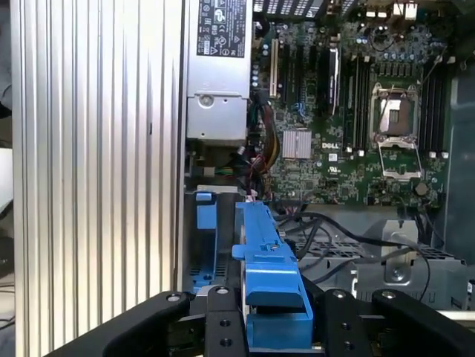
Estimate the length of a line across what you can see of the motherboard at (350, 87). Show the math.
Real size ≈ 29.6 cm
Endpoints: (347, 203), (353, 17)
Size in the image = √((353 - 347)² + (203 - 17)²) = 186 px
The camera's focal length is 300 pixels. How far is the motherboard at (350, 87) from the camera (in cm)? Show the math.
Depth = focal length × real size / size in the image = 300 × 29.6 / 186 = 47.7 cm
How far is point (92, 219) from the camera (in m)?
0.492
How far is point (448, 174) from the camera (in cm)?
47.3
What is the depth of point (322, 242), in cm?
48.4
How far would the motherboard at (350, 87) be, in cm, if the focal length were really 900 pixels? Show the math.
Depth = focal length × real size / size in the image = 900 × 29.6 / 186 = 143.2 cm
